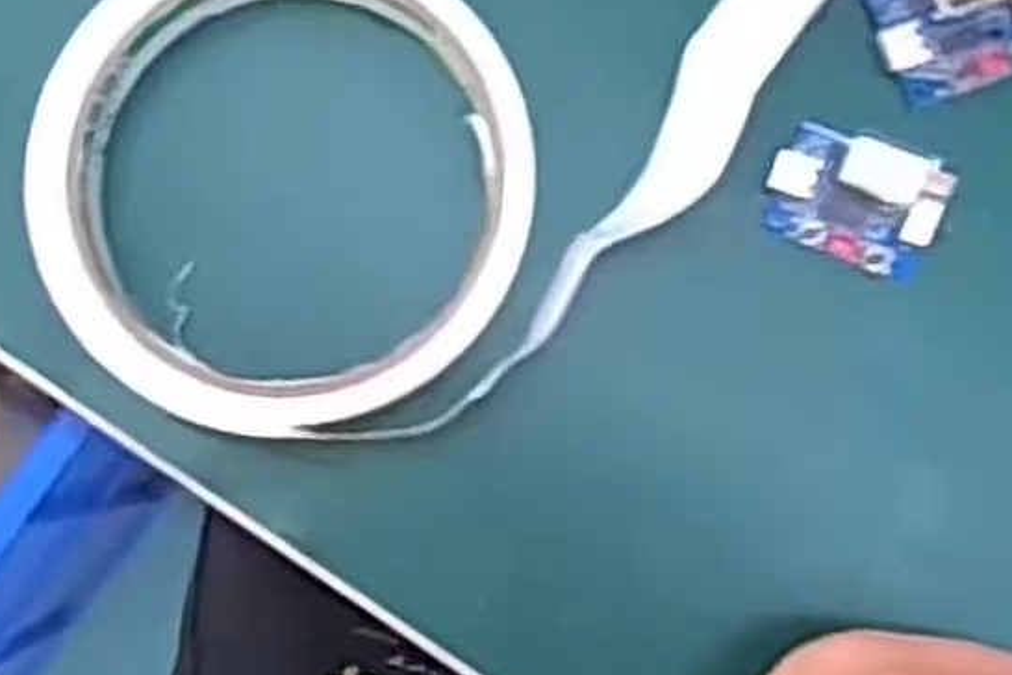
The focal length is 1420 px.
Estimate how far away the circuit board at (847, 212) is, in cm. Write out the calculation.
Opposite edges: (768, 168), (941, 233)
True span: about 3.4 cm
Apparent span = sqrt((941 - 768)^2 + (233 - 168)^2) = 185 px
Distance = focal length * true span / apparent span = 1420 * 3.4 / 185 = 26.1 cm
